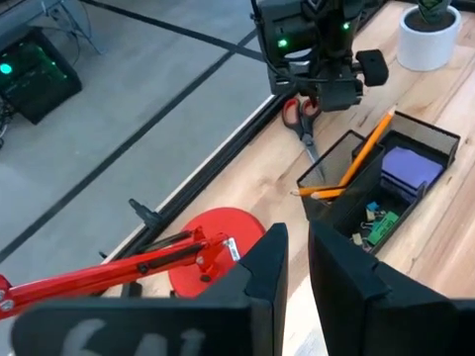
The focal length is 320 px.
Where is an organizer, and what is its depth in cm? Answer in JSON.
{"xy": [410, 133], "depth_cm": 48.2}
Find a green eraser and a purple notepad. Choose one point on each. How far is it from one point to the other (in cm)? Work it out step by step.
Green eraser: at (383, 226), depth ≈ 41.9 cm
Purple notepad: at (412, 168), depth ≈ 45.8 cm
Gap in the image plane ≈ 9.6 cm
Depth gap = 45.8 - 41.9 = 3.9 cm
Straight-line distance = √(gap in the image plane² + depth gap²) = √(9.6² + 3.9²) = 10.4 cm
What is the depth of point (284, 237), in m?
0.091
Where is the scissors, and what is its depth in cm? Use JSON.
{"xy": [300, 120], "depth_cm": 56.7}
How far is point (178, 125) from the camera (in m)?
1.963
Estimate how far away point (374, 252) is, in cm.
40.9
